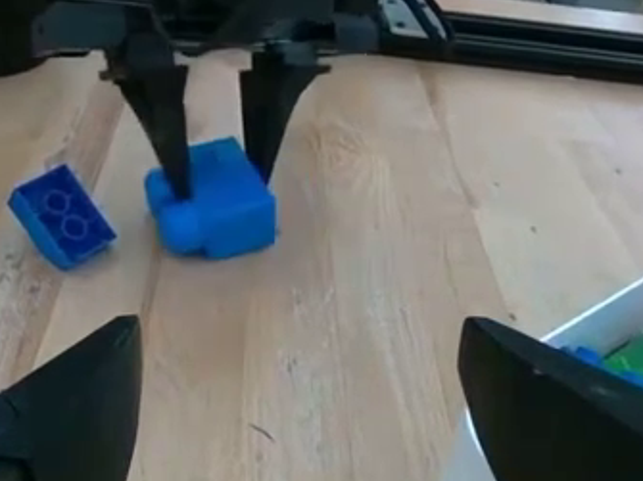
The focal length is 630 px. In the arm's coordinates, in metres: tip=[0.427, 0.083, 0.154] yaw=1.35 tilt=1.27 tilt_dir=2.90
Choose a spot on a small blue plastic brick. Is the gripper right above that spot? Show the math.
Small blue plastic brick: at (54, 207)
Where the gripper would land: below the picture
Gap right in the picture ≈ -0.101 m
Gap up in the picture ≈ 0.186 m
Picture right, in the arm's axes = (cos(yaw), sin(yaw)) = (cos(1.35), sin(1.35)) = (0.219, 0.976)
Picture up, in the arm's axes = (-sin(yaw), cos(yaw)) = (-0.976, 0.219)
Move = gap right × picture right + gap up × picture up = -0.101 × (0.219, 0.976) + 0.186 × (-0.976, 0.219) = (-0.204, -0.058) m
New position = tip + move = (0.427, 0.083) + (-0.204, -0.058) = (0.223, 0.025) m
Length of the move = √((-0.204)² + (-0.058)²) = 0.212 m
Lined up (within 0.02 m)? 0.212 ≥ 0.02, so no
